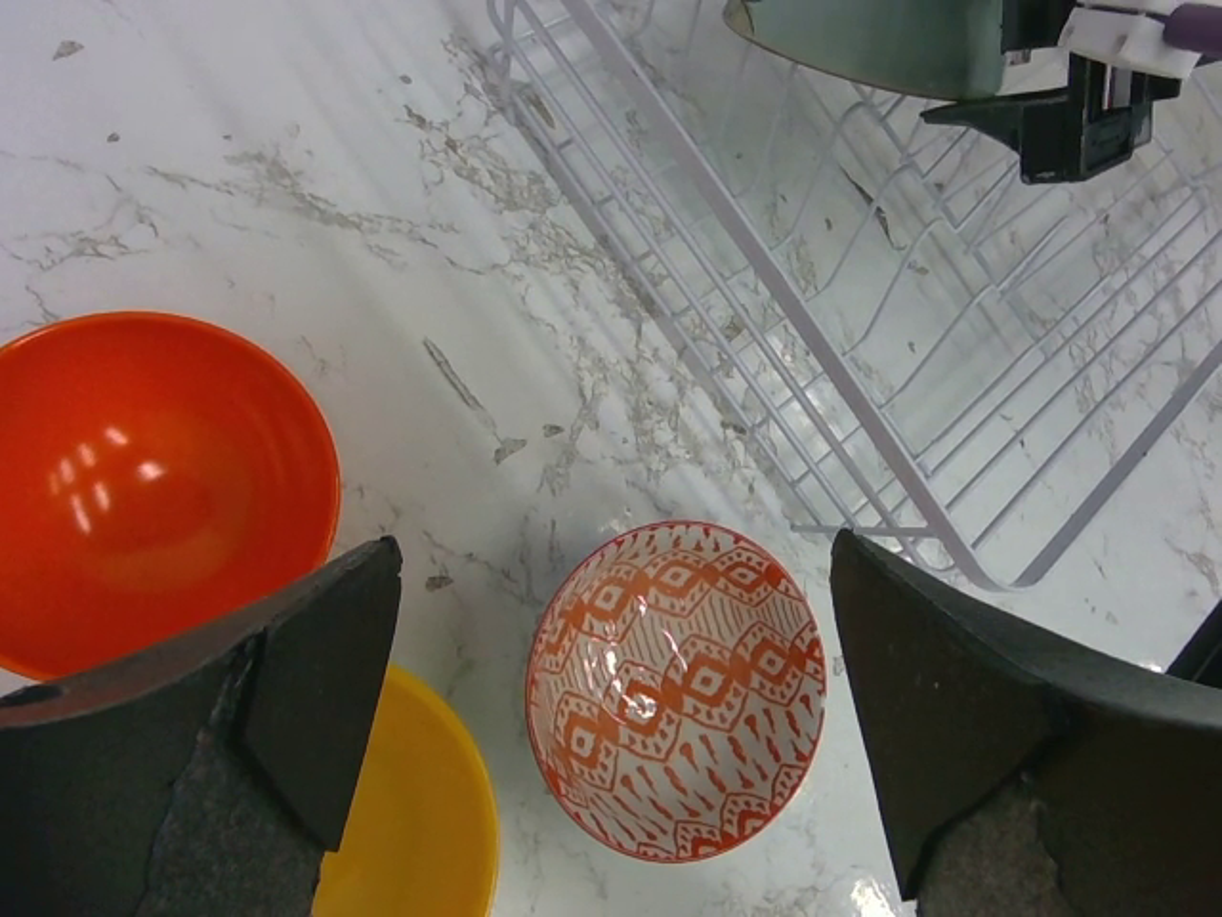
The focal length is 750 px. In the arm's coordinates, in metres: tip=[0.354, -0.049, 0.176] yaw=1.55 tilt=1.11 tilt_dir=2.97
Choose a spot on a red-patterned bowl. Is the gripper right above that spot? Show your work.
Red-patterned bowl: pixel (673, 690)
Where the gripper would land: (501, 588)
Gap right in the image ≈ 0.071 m
Gap up in the image ≈ -0.042 m
Image right, in the arm's axes = (cos(yaw), sin(yaw)) = (cos(1.55), sin(1.55)) = (0.021, 1.000)
Image up, in the arm's axes = (-sin(yaw), cos(yaw)) = (-1.000, 0.021)
Move = gap right × image right + gap up × image up = 0.071 × (0.021, 1.000) + (-0.042) × (-1.000, 0.021) = (0.043, 0.070) m
New position = tip + move = (0.354, -0.049) + (0.043, 0.070) = (0.397, 0.021) m
Length of the move = √(0.043² + 0.070²) = 0.082 m
Lined up (within 0.02 m)? 0.082 ≥ 0.02, so no
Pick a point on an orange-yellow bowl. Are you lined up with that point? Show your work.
Orange-yellow bowl: pixel (411, 812)
Where the gripper would land: (501, 588)
Gap right in the image ≈ -0.033 m
Gap up in the image ≈ -0.075 m
Image right, in the arm's axes = (cos(yaw), sin(yaw)) = (cos(1.55), sin(1.55)) = (0.021, 1.000)
Image up, in the arm's axes = (-sin(yaw), cos(yaw)) = (-1.000, 0.021)
Move = gap right × image right + gap up × image up = -0.033 × (0.021, 1.000) + (-0.075) × (-1.000, 0.021) = (0.074, -0.035) m
New position = tip + move = (0.354, -0.049) + (0.074, -0.035) = (0.428, -0.084) m
Length of the move = √(0.074² + (-0.035)²) = 0.082 m
Lined up (within 0.02 m)? 0.082 ≥ 0.02, so no
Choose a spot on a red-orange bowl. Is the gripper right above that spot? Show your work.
Red-orange bowl: pixel (155, 488)
Where the gripper would land: (501, 588)
Gap right in the image ≈ -0.122 m
Gap up in the image ≈ 0.030 m
Image right, in the arm's axes = (cos(yaw), sin(yaw)) = (cos(1.55), sin(1.55)) = (0.021, 1.000)
Image up, in the arm's axes = (-sin(yaw), cos(yaw)) = (-1.000, 0.021)
Move = gap right × image right + gap up × image up = -0.122 × (0.021, 1.000) + 0.030 × (-1.000, 0.021) = (-0.033, -0.121) m
New position = tip + move = (0.354, -0.049) + (-0.033, -0.121) = (0.321, -0.170) m
Length of the move = √((-0.033)² + (-0.121)²) = 0.125 m
Lined up (within 0.02 m)? 0.125 ≥ 0.02, so no
